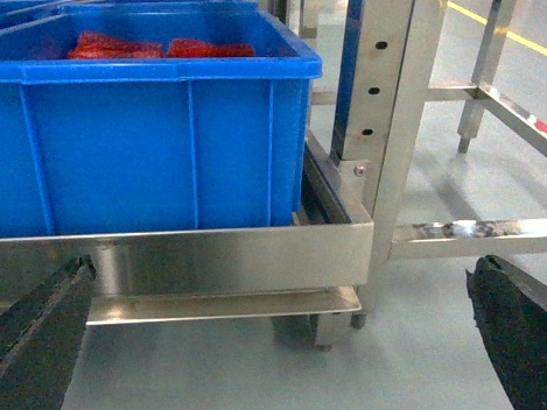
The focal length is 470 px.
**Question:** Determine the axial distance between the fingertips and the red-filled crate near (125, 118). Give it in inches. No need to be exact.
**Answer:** approx. 11 inches

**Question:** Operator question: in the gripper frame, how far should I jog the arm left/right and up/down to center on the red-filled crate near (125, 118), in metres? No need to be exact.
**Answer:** 0.11 metres left, 0.09 metres down

